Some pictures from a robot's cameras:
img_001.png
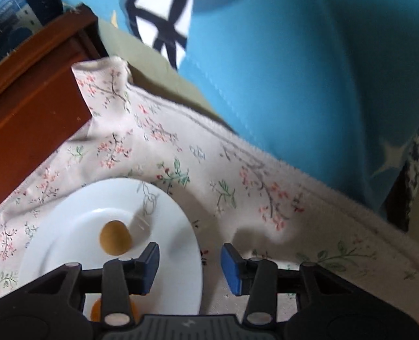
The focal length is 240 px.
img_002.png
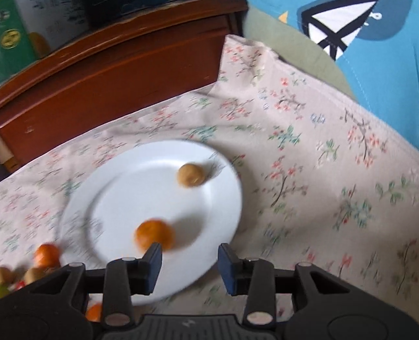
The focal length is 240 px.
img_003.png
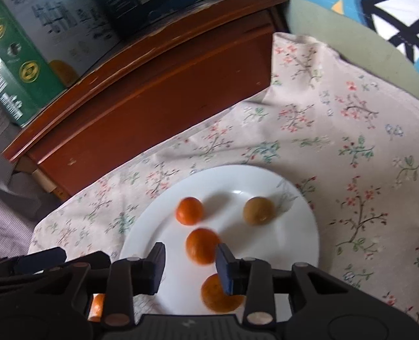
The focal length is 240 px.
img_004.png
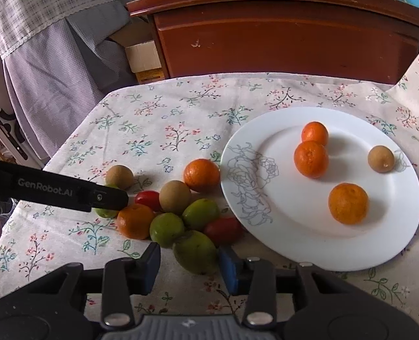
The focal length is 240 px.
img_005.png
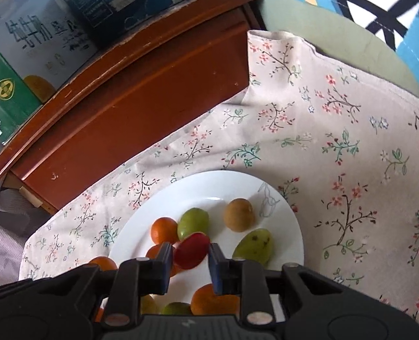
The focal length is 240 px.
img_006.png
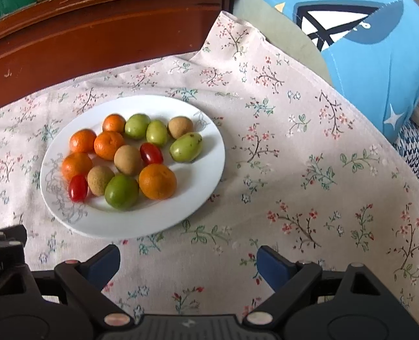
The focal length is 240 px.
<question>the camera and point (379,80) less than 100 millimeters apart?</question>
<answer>No</answer>
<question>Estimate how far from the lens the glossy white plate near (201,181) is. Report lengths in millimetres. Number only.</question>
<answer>236</answer>
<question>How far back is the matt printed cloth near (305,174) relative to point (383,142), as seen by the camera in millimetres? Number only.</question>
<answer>64</answer>
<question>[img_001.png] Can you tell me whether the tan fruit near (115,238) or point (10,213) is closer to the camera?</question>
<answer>tan fruit near (115,238)</answer>
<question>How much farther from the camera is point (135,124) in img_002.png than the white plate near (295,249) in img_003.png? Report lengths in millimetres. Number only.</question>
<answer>201</answer>
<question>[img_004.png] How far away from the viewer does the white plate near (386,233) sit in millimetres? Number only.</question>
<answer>155</answer>
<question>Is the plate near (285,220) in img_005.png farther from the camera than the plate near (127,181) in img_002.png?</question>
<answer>No</answer>
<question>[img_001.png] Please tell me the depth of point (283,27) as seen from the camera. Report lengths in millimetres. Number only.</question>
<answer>59</answer>
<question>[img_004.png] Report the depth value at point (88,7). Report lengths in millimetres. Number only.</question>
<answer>441</answer>
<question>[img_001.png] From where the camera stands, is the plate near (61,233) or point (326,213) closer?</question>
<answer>point (326,213)</answer>
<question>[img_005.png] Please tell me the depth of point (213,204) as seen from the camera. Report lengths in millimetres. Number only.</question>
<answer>249</answer>
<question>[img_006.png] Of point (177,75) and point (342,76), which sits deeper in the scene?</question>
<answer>point (177,75)</answer>
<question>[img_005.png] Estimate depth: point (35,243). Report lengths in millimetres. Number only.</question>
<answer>371</answer>
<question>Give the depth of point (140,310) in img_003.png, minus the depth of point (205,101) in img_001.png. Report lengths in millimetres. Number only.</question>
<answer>76</answer>
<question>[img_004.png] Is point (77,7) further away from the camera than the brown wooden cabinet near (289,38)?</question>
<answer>Yes</answer>
